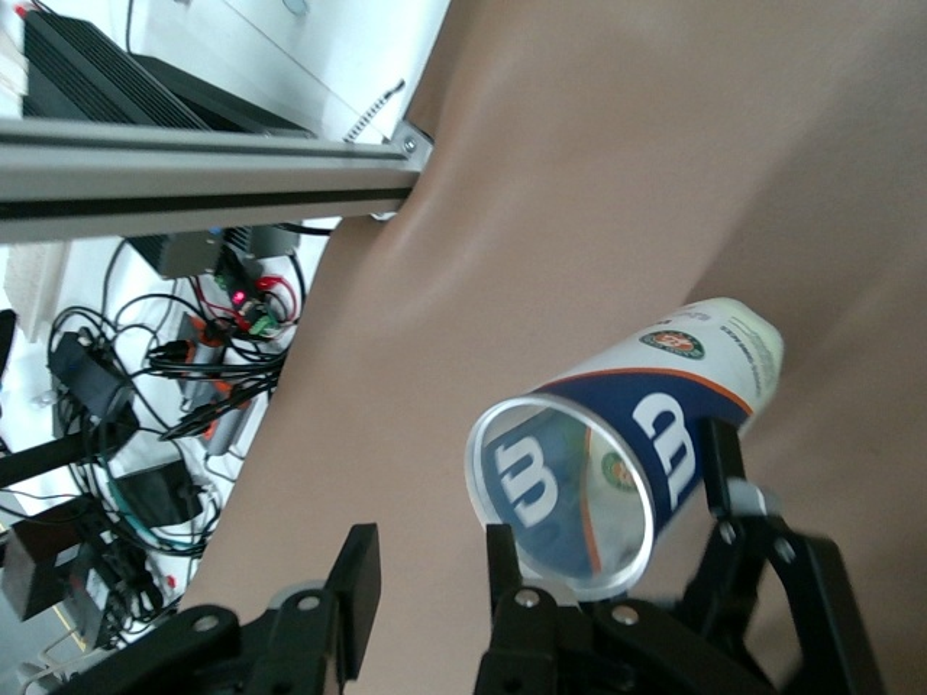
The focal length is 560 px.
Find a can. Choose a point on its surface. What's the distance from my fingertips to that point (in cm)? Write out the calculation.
Where the fingertips would meet: at (430, 554), depth ≈ 16.4 cm
Can: at (587, 462), depth ≈ 25.0 cm
Forward = object depth − fingertip depth = 25.0 − 16.4 = 8.6 cm
Right of the fingertips ≈ 6.4 cm
Down from the fingertips ≈ -1.0 cm
Total distance = √(forward² + right² + down²) = √(8.6² + 6.4² + (-1.0)²) = 10.8 cm
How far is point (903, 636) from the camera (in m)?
0.338
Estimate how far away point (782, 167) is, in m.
0.314
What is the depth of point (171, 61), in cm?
57.9
